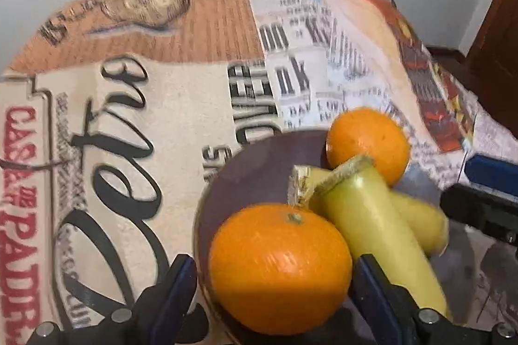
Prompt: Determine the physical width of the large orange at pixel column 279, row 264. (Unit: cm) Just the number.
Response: 6.0

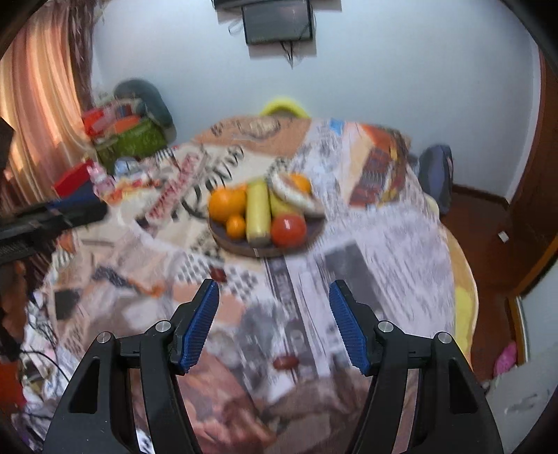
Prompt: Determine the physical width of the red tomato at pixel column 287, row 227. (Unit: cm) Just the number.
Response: 4.8

